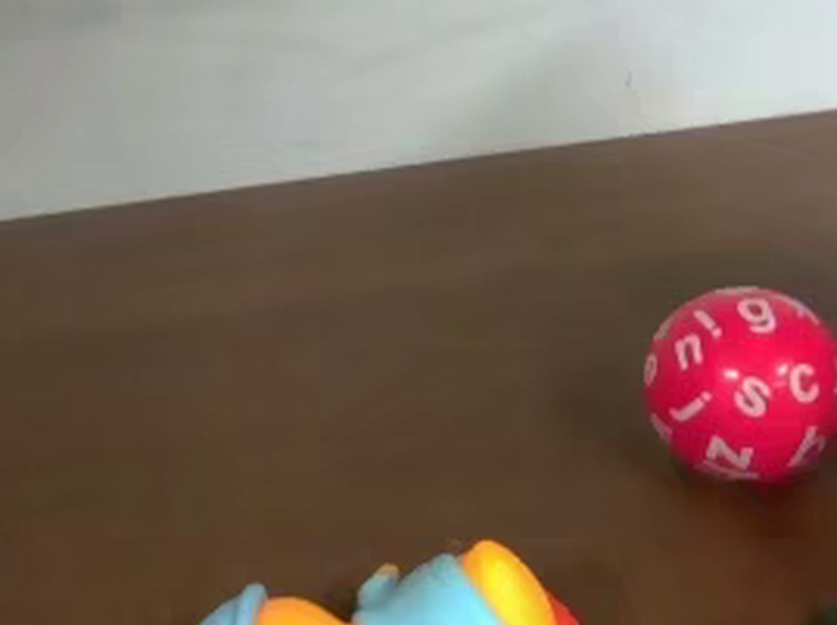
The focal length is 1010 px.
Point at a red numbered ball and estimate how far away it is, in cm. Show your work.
Position in the image: (745, 362)
Opposite edges: (746, 287), (746, 480)
Size in the image = 480 - 287 = 193 px
True size: about 6.3 cm
Distance from the camera = focal length * true size / size in the image = 1010 * 6.3 / 193 = 33.0 cm
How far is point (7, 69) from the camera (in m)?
0.605
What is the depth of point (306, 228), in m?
0.572
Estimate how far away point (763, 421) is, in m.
0.316
